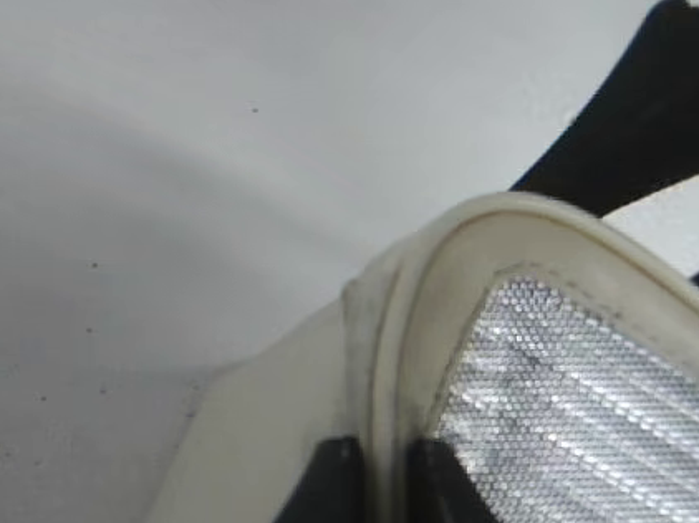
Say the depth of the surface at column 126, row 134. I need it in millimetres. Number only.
264
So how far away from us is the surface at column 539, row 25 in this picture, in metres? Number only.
0.338
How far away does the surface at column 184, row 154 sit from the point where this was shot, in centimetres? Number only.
26.9
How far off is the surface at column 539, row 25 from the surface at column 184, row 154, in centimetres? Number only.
16.1
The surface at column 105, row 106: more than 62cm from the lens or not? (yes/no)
No.
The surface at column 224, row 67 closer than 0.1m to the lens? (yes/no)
No.
